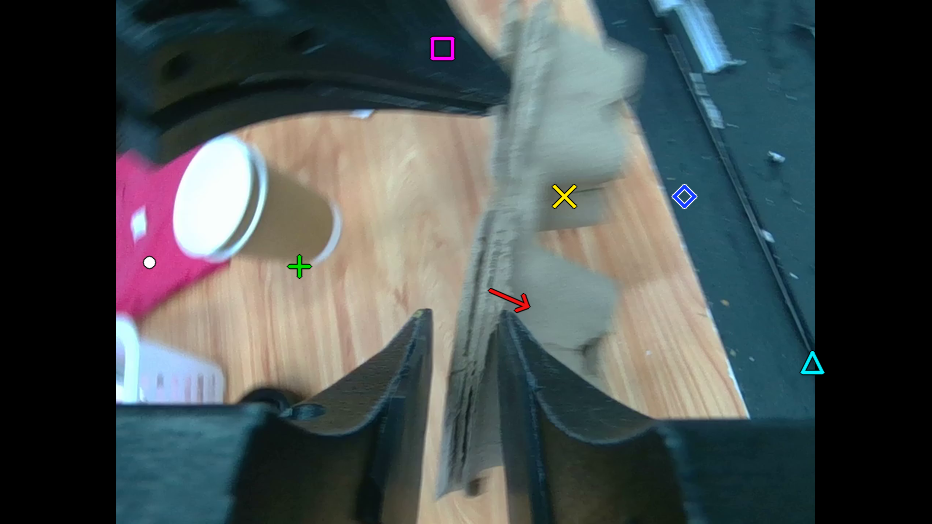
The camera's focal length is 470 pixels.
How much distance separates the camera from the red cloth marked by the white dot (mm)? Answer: 538 millimeters
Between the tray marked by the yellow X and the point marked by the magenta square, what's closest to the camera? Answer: the point marked by the magenta square
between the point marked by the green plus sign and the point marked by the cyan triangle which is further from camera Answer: the point marked by the green plus sign
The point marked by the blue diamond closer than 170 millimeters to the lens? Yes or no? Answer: no
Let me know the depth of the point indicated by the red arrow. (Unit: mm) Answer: 167 millimeters
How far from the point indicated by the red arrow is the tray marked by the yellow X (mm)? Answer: 63 millimeters
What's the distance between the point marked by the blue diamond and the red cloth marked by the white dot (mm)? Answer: 557 millimeters
